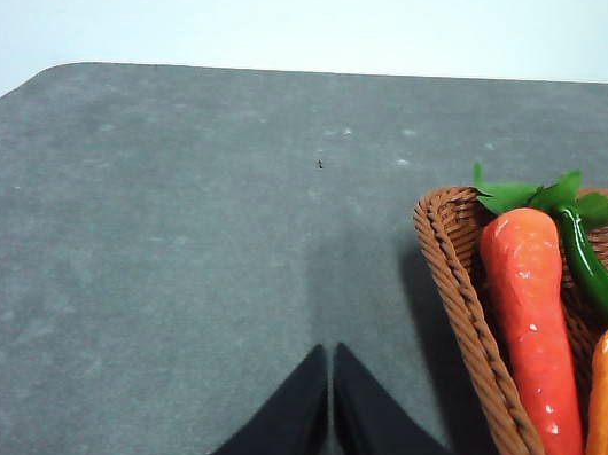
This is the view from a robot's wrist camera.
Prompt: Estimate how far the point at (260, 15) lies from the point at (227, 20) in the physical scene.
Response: Around 43 mm

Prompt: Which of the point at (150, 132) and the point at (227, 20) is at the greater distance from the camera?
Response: The point at (227, 20)

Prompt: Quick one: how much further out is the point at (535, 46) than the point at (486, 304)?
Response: Around 417 mm

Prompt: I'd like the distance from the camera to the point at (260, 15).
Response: Around 683 mm

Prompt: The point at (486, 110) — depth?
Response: Around 619 mm

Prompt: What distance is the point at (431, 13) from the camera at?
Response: Around 675 mm

